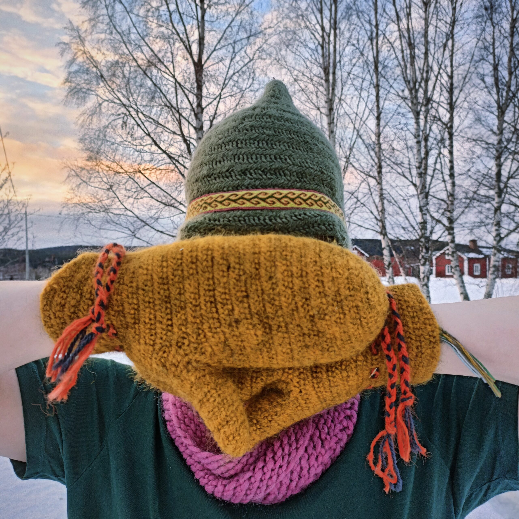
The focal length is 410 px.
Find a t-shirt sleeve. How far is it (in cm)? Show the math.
Pixel: (71, 418)
Edges: (19, 476), (120, 363)
Size in the image = √((120 - 19)² + (476 - 363)²) = 152 px
Real size ≈ 20.0 cm
Distance from the camera = focal length · real size / size in the image = 410 · 20.0 / 152 = 53.9 cm
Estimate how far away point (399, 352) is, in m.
0.42
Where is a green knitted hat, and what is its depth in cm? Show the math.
Pixel: (266, 175)
Edges: (188, 172), (341, 178)
Size in the image = √((341 - 188)² + (178 - 172)²) = 153 px
Real size ≈ 18.6 cm
Distance from the camera = focal length · real size / size in the image = 410 · 18.6 / 153 = 49.8 cm
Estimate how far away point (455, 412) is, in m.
0.54
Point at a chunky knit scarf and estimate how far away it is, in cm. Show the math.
Pixel: (266, 458)
Edges: (182, 455), (341, 450)
Size in the image = √((341 - 182)² + (455 - 450)²) = 159 px
Real size ≈ 19.1 cm
Distance from the camera = focal length · real size / size in the image = 410 · 19.1 / 159 = 49.3 cm
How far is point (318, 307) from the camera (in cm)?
38.7
